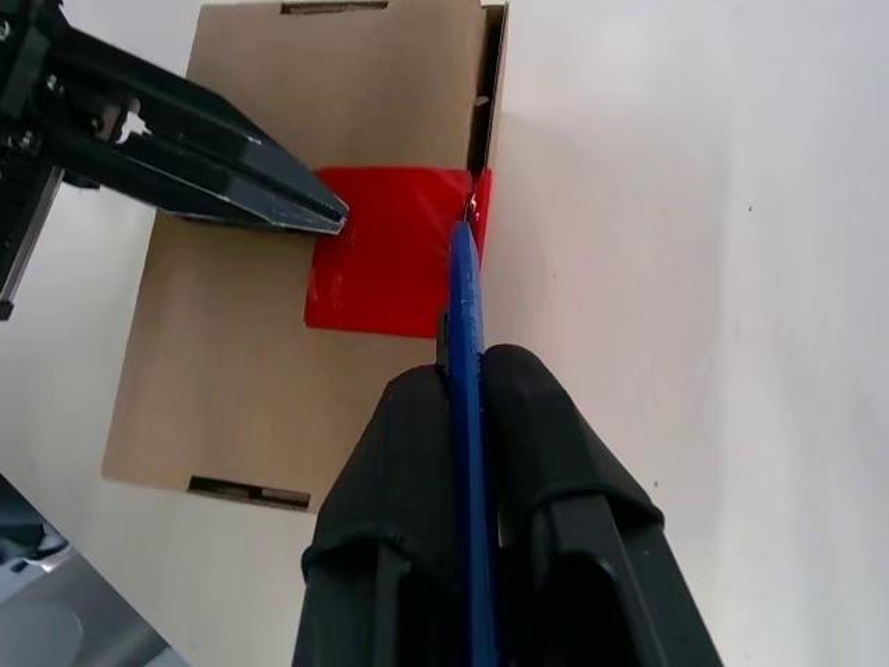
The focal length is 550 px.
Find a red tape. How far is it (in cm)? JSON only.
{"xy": [392, 252], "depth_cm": 13.1}
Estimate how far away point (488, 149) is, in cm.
13.4
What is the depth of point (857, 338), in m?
0.173
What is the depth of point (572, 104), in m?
0.206
